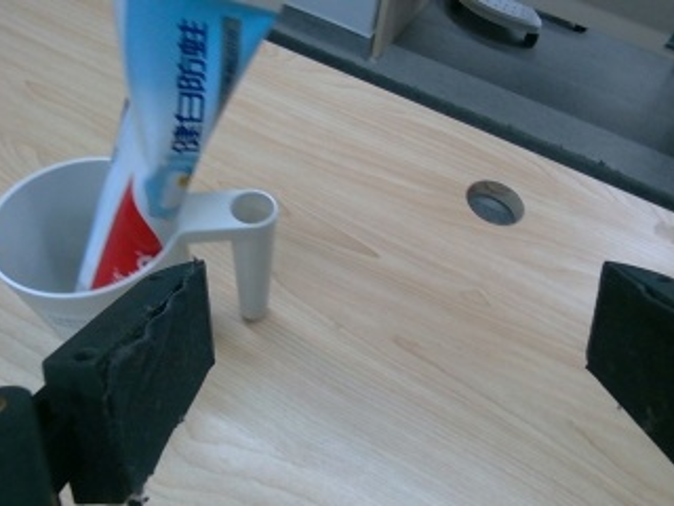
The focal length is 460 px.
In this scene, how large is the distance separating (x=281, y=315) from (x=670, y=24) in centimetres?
140.7

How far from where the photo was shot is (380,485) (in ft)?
0.777

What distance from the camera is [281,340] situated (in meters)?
0.280

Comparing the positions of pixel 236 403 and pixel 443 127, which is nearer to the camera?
pixel 236 403

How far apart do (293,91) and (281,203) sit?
0.140 m

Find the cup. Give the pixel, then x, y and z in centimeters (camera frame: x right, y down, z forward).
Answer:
(51,247), at (-13.8, -0.3, 22.8)

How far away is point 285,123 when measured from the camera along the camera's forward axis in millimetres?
399

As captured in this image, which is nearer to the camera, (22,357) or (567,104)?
(22,357)

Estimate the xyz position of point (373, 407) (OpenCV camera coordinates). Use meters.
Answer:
(0.021, 0.088, 0.261)

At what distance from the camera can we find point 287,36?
1570 mm

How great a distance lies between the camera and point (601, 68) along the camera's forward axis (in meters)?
1.773

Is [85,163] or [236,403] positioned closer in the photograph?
[85,163]

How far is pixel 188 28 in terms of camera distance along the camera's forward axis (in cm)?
14.6

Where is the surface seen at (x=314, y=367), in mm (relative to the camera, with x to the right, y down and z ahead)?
(-13, 68, 272)

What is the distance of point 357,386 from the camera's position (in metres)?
0.268

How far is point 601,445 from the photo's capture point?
261 millimetres

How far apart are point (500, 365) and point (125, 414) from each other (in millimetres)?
263

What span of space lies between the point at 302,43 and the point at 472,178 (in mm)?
1363
